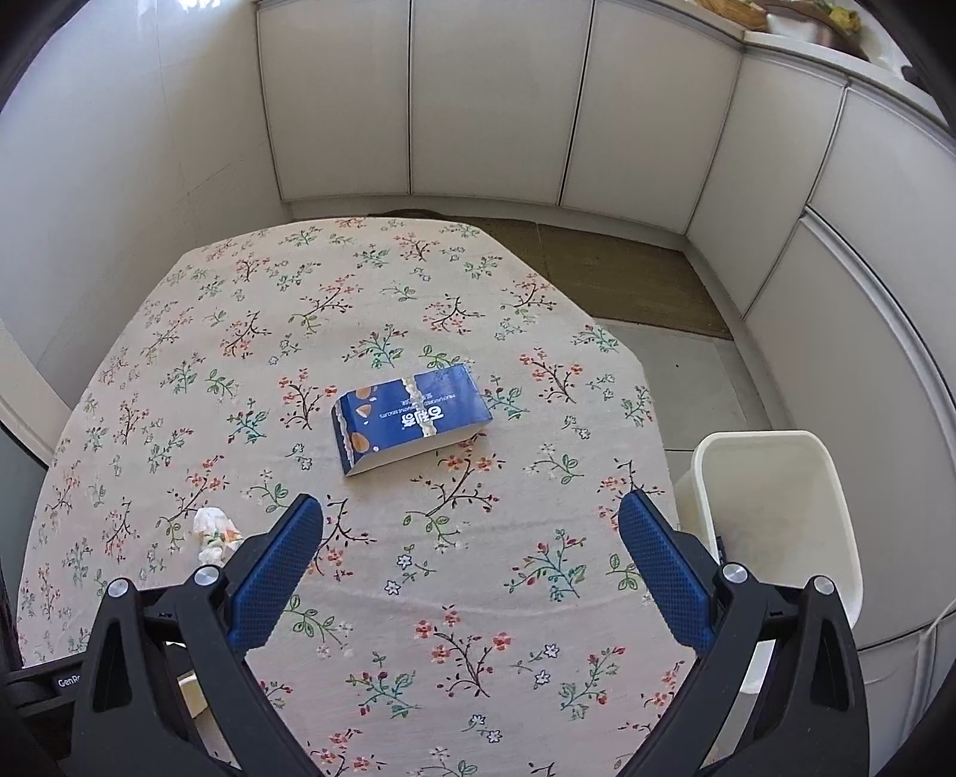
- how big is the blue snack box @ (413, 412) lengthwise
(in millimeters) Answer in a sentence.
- Lengthwise, the blue snack box @ (413, 412) comes in at around 106 mm.
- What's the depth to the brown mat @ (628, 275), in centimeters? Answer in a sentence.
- The brown mat @ (628, 275) is at a depth of 85.2 cm.
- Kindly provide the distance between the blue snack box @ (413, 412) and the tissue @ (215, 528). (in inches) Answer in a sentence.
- The tissue @ (215, 528) lies at a distance from the blue snack box @ (413, 412) of about 6.1 in.
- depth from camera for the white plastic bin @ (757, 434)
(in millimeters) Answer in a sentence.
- The distance from the camera to the white plastic bin @ (757, 434) is 264 mm.
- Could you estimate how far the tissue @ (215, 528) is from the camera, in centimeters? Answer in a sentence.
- The camera sees the tissue @ (215, 528) at a depth of 17.9 cm.
